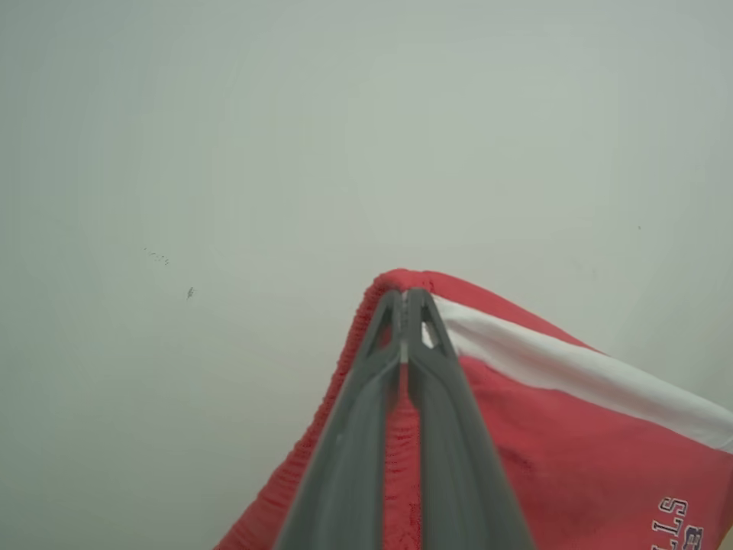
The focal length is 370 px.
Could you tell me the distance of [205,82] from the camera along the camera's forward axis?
0.990 feet

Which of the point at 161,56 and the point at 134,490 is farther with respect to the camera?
the point at 134,490

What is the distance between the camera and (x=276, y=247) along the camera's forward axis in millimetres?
362

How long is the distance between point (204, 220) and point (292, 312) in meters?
0.124

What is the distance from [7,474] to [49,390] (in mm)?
90

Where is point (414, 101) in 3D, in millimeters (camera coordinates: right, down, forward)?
(46, -162, 345)

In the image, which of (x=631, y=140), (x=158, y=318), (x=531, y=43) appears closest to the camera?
(x=158, y=318)

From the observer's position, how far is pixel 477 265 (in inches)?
16.33

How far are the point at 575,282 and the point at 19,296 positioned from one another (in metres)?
0.603

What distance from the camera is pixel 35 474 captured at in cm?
33.9

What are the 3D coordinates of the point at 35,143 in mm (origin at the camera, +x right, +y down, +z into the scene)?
(-248, -99, 289)

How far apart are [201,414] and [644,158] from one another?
2.071ft

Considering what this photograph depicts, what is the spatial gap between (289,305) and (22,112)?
10.06 inches

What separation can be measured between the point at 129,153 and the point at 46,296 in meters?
0.138

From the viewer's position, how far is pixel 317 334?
417mm

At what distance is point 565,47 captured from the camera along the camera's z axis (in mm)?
409

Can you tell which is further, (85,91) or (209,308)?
(209,308)

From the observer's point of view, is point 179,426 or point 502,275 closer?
point 179,426

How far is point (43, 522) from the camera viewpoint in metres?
0.350

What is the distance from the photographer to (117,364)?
348mm

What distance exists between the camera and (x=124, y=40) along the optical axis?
29.3 centimetres

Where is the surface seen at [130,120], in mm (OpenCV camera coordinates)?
(-182, -120, 299)

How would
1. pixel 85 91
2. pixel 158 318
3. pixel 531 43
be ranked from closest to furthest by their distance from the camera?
pixel 85 91
pixel 158 318
pixel 531 43
